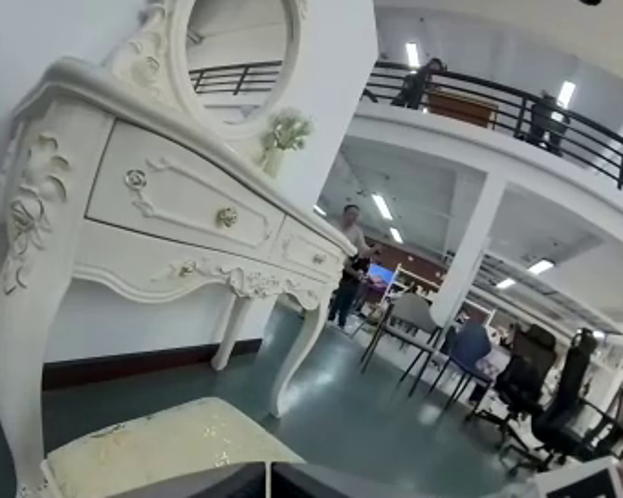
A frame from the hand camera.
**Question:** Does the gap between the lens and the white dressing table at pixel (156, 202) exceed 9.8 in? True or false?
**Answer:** true

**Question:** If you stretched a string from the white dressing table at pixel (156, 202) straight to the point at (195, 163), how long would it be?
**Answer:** 7.6 cm

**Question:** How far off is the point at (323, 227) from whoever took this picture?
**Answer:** 77.2 cm

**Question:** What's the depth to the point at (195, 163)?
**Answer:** 36.0 cm

